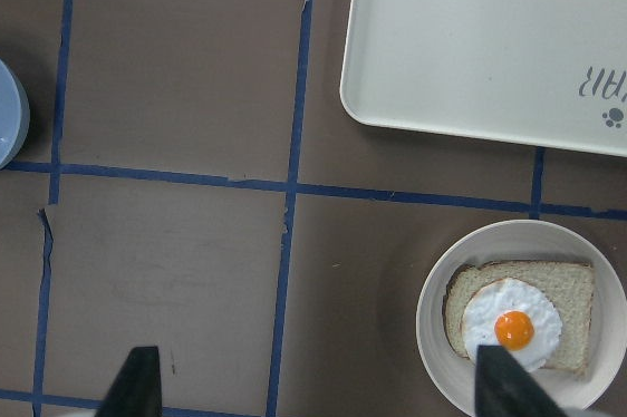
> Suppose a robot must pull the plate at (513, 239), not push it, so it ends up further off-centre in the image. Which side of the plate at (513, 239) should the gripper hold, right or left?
right
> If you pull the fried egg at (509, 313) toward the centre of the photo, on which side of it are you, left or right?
left
